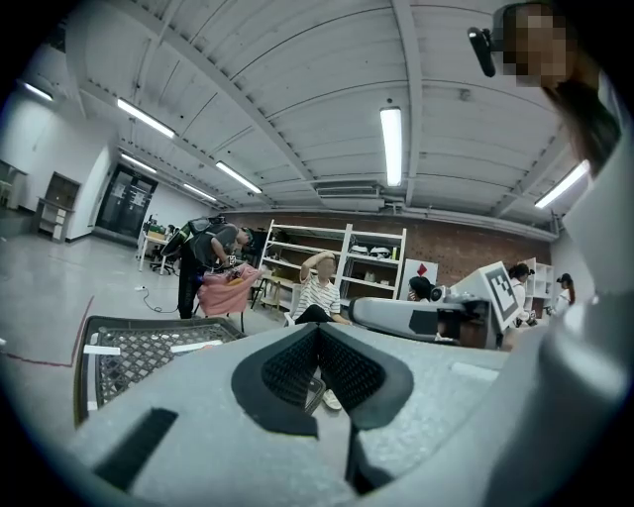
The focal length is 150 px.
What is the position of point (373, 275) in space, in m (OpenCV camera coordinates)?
(1.025, 0.475, 2.571)

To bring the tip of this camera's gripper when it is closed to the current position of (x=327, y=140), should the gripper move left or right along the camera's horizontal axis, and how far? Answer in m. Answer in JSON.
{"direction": "right", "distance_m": 0.152}

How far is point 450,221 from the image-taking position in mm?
2482

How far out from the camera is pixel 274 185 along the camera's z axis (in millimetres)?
3600

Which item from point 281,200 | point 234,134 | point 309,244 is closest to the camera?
point 234,134

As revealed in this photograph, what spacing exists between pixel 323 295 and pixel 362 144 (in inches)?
86.05

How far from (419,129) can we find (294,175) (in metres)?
2.565

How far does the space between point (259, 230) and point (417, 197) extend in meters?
4.254

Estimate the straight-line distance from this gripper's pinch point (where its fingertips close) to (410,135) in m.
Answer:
2.399

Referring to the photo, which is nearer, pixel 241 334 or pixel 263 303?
pixel 241 334

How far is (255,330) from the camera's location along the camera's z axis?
1944 mm

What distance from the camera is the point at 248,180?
3055mm

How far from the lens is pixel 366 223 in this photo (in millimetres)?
3389

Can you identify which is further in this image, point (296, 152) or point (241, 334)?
point (296, 152)

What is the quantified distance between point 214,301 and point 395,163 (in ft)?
8.921

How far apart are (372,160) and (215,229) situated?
250.8 cm

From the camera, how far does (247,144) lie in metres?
2.311

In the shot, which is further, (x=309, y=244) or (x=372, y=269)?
(x=309, y=244)

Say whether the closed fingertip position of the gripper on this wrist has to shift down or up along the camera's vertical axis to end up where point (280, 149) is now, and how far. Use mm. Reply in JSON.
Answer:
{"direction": "up", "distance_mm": 1691}

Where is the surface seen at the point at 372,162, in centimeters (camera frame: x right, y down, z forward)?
(94.3, -146.2, 222.9)

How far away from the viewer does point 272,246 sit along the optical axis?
12.917 feet

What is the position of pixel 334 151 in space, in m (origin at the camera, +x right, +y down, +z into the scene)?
(0.286, -1.628, 2.199)

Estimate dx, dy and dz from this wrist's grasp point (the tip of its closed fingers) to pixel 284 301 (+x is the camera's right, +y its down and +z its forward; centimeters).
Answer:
(-75.2, 115.5, 320.0)

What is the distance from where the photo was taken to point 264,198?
14.786 feet

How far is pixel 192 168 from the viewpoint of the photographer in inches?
131.57

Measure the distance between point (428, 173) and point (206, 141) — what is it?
4.243 meters

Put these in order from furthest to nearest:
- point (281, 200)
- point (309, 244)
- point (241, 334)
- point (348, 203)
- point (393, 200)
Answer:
point (281, 200), point (309, 244), point (348, 203), point (393, 200), point (241, 334)
